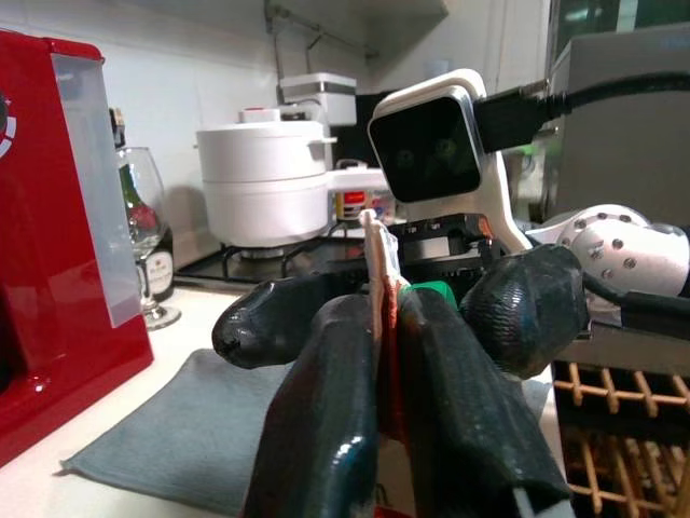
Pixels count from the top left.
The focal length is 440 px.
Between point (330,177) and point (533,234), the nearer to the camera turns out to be point (533,234).
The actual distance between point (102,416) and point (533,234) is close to 34.3 centimetres.
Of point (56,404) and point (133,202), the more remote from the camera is point (133,202).
